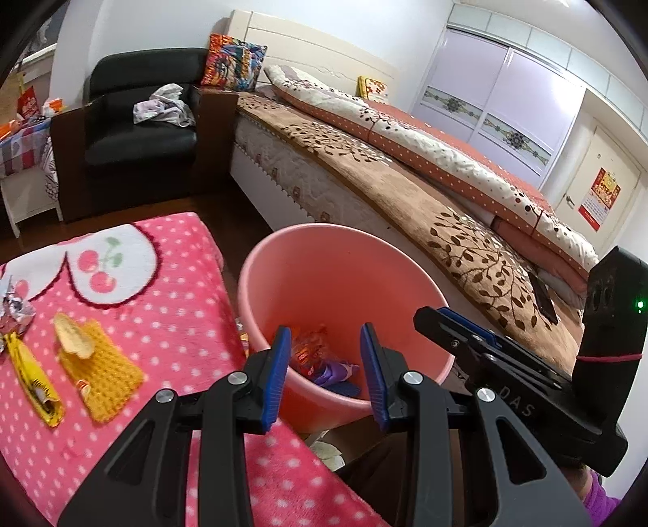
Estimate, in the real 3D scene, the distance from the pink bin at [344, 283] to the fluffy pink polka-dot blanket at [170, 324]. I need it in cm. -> About 23.2 cm.
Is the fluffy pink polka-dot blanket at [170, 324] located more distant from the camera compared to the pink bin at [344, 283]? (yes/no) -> No.
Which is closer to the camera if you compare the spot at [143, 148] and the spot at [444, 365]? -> The spot at [444, 365].
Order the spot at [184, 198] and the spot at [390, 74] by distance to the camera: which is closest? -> The spot at [184, 198].
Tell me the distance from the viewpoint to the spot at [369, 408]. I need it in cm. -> About 14.7 cm.
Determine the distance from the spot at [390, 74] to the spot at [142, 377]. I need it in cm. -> About 277.0 cm.
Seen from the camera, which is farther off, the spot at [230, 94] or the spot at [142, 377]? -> The spot at [230, 94].
